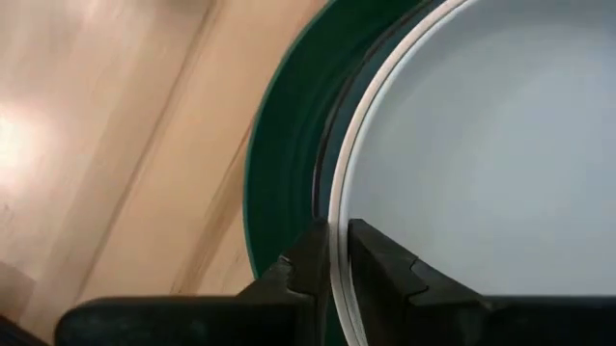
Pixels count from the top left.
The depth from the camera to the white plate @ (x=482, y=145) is 12.8 centimetres.
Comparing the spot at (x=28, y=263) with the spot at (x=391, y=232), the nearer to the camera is the spot at (x=391, y=232).
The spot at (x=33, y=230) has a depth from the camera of 21.0 centimetres.
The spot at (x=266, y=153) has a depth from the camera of 15.3 centimetres.
